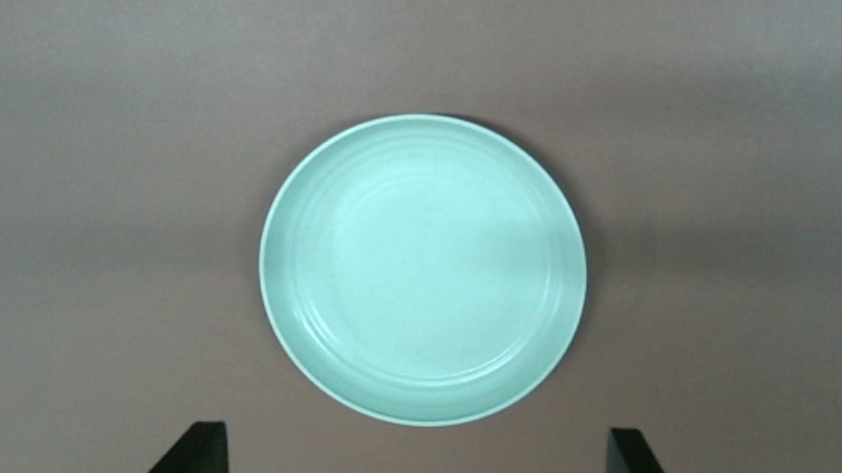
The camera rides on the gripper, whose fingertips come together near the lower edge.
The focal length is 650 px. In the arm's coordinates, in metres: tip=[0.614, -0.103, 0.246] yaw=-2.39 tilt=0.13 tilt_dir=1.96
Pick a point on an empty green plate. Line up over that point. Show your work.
Empty green plate: at (422, 268)
Going straight down, the gripper lands at: (459, 233)
Gap right in the image ≈ -0.024 m
Gap up in the image ≈ -0.023 m
Image right, in the arm's axes = (cos(yaw), sin(yaw)) = (cos(-2.39), sin(-2.39)) = (-0.731, -0.683)
Image up, in the arm's axes = (-sin(yaw), cos(yaw)) = (0.683, -0.731)
Move = gap right × image right + gap up × image up = -0.024 × (-0.731, -0.683) + (-0.023) × (0.683, -0.731) = (0.002, 0.033) m
Goal = tip + move = (0.614, -0.103) + (0.002, 0.033) = (0.616, -0.070) m
Distance to move = √(0.002² + 0.033²) = 0.033 m
Lined up already (within 0.02 m)? 0.033 ≥ 0.02, so no
